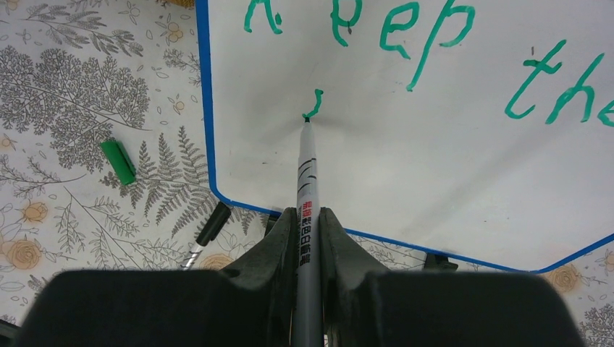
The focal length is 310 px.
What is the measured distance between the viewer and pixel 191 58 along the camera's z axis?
0.286m

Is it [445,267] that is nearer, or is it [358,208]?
[358,208]

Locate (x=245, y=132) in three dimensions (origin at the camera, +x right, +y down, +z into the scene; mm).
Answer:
(-42, -29, 205)

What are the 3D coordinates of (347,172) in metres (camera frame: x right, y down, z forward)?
(0.026, -0.003, 0.216)

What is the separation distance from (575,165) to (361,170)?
124 mm

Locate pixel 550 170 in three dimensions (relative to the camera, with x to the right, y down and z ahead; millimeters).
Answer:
(145, -4, 186)

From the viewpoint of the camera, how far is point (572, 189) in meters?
0.195

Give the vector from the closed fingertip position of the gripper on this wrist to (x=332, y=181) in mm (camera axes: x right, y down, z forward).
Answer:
(17, -15, 77)

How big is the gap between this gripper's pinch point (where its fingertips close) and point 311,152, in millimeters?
32

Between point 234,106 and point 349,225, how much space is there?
13.8 centimetres

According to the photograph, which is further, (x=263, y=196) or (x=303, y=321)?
(x=263, y=196)

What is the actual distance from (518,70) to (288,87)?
0.372 feet

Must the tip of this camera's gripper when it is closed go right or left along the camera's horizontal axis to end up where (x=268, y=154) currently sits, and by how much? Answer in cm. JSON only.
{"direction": "left", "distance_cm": 2.8}

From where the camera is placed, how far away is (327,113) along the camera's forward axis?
0.183m

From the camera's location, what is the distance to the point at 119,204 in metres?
0.283

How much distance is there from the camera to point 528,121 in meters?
0.164

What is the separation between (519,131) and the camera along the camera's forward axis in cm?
17.0

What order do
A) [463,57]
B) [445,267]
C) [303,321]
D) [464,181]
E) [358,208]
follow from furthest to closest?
[445,267] > [358,208] > [464,181] > [463,57] > [303,321]

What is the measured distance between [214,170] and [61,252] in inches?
6.88

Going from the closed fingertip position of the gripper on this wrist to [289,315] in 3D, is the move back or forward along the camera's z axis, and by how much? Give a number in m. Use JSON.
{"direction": "back", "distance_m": 0.057}

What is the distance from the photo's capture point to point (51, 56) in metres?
0.279

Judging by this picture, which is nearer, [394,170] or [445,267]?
[394,170]

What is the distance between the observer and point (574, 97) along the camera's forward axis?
0.495ft

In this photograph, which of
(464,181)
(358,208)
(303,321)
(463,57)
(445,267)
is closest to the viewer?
(303,321)

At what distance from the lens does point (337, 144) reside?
199 millimetres

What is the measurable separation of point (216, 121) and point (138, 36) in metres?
0.157

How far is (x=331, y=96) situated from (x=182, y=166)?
0.173 metres
